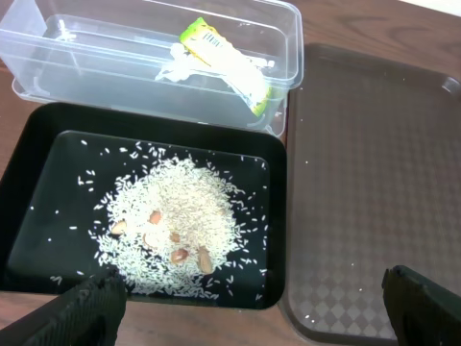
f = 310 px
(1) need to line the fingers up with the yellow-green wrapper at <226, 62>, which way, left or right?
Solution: Left, as far as I can tell.
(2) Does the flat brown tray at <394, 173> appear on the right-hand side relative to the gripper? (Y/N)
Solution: Y
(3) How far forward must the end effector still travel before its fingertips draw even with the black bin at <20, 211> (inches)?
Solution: Estimated 7.3 in.
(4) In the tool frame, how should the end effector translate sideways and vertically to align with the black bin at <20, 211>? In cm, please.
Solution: Shift 22.8 cm left and 9.5 cm down.
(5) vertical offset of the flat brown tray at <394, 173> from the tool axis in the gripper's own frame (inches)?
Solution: The gripper should go 4.4 in down.
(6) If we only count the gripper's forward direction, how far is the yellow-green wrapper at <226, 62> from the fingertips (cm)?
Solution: The yellow-green wrapper at <226, 62> is 33.4 cm ahead.
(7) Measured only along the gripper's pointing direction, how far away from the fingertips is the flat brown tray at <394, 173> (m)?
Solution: 0.303 m ahead.
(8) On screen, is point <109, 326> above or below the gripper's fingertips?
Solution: In the image, point <109, 326> is below the gripper's fingertips.
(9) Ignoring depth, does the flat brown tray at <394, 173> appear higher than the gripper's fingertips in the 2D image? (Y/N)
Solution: Y.
